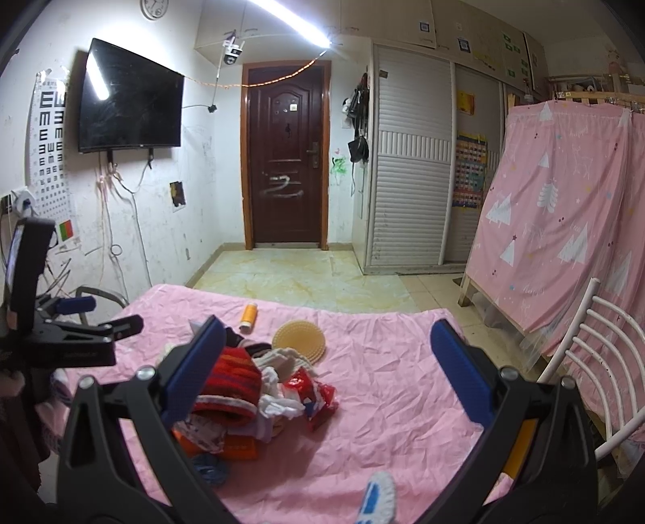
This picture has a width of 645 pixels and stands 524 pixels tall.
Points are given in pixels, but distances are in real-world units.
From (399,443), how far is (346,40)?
2377mm

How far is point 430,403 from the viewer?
0.226 m

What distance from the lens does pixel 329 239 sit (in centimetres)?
272.2

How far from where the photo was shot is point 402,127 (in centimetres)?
172.3

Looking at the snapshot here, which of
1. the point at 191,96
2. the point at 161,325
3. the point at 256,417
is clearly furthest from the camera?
the point at 191,96

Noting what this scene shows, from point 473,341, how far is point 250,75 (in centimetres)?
301.3

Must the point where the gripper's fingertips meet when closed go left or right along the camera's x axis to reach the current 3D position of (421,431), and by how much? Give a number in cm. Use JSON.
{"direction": "right", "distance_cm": 9.6}

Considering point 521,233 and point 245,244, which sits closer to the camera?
point 521,233

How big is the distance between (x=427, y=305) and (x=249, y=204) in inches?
77.70

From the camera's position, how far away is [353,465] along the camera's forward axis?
0.163 meters

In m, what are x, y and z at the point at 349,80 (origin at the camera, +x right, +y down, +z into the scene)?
(0.230, -1.736, 2.041)

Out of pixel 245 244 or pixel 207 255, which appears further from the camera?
pixel 245 244

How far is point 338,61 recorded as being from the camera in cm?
195.3

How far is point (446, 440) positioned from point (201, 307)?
1.342ft

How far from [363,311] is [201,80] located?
2.395 m

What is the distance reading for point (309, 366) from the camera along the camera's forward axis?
0.261 metres

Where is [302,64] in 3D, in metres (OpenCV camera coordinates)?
(-0.245, -1.923, 1.975)

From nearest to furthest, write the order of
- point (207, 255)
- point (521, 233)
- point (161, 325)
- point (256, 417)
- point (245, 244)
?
point (256, 417), point (161, 325), point (521, 233), point (207, 255), point (245, 244)

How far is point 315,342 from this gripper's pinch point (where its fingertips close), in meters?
0.200

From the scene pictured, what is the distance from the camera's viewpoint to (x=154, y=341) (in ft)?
0.960

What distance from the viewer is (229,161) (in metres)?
2.301

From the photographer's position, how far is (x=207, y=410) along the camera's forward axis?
15.5 centimetres

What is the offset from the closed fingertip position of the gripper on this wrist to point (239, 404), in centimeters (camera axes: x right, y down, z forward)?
(-6.8, 7.9, 2.7)

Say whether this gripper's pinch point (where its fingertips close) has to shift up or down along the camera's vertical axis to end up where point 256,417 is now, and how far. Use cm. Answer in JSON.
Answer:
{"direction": "down", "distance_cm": 9.9}

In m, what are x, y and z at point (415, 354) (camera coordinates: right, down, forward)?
(0.119, 0.135, 0.298)

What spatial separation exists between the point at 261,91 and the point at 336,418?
2.721 metres

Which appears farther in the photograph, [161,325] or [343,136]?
[343,136]
